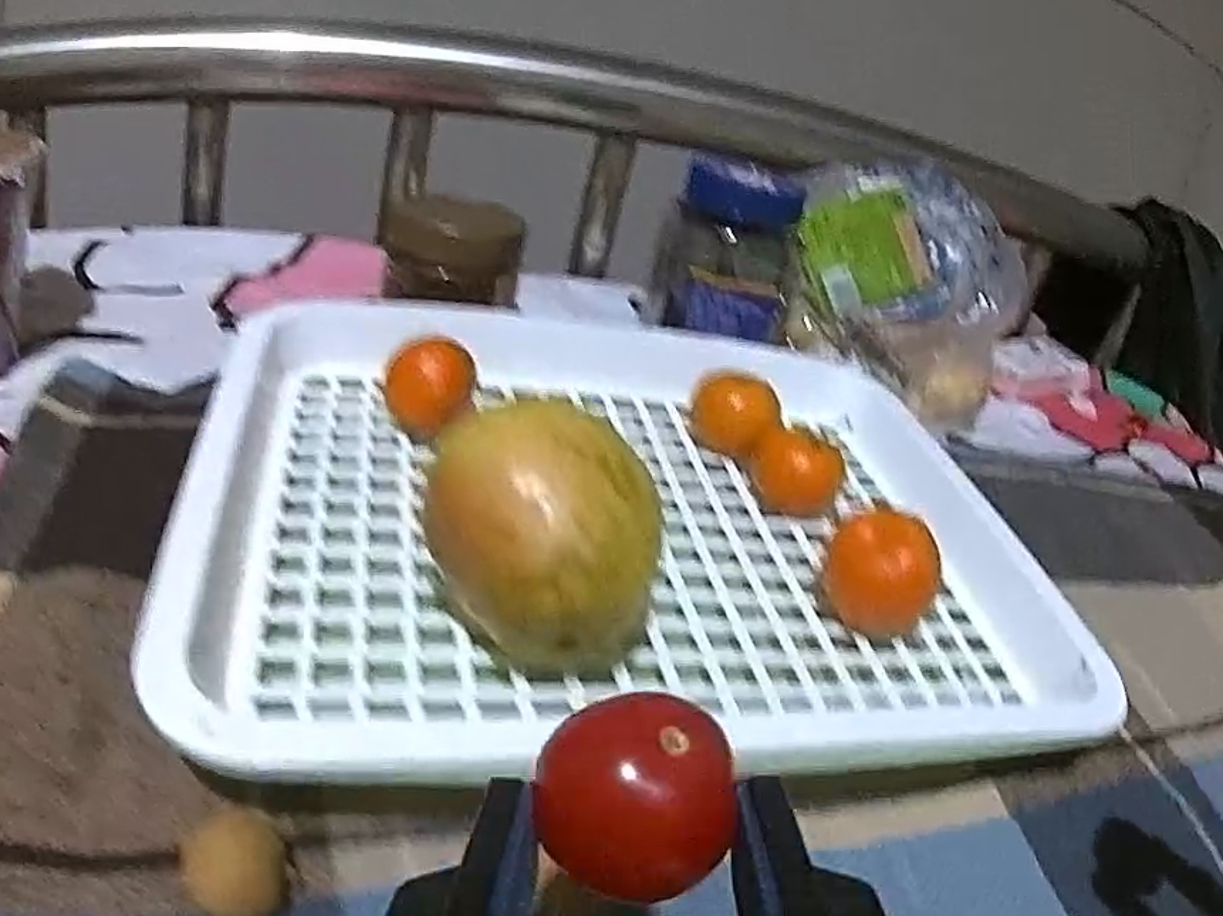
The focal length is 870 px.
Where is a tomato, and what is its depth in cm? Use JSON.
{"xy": [631, 783], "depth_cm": 10.9}
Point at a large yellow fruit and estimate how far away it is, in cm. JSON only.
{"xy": [537, 502], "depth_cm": 22.1}
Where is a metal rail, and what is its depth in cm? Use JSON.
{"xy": [205, 66], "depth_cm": 44.3}
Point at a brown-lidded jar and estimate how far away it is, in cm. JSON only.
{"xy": [458, 252], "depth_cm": 39.7}
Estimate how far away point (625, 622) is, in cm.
23.9
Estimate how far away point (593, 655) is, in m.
0.244
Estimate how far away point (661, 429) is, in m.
0.392
